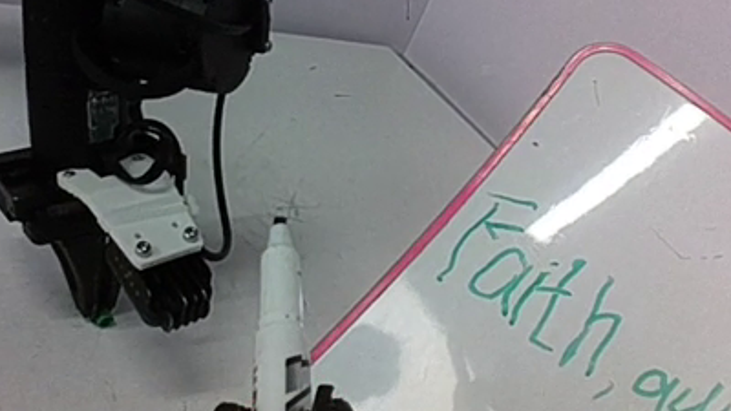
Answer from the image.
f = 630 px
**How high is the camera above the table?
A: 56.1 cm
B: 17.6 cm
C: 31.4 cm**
C

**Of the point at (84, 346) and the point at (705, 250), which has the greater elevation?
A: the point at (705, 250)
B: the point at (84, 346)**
A

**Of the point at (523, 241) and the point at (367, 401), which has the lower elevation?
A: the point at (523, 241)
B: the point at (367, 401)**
B

